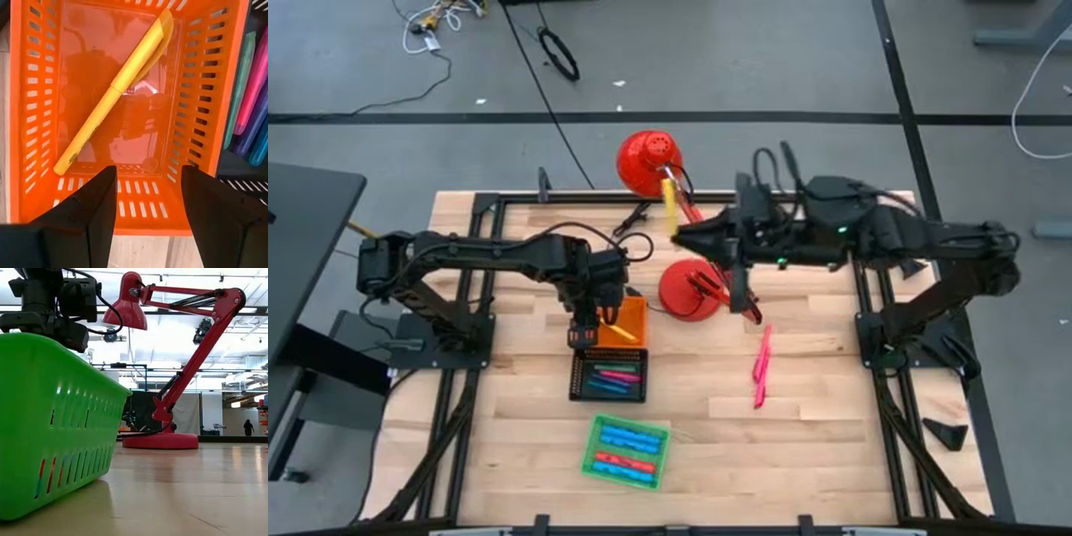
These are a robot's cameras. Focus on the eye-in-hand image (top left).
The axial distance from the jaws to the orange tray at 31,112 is 3.1 cm.
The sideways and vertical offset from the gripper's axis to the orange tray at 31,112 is 6.4 cm to the left and 2.3 cm up.
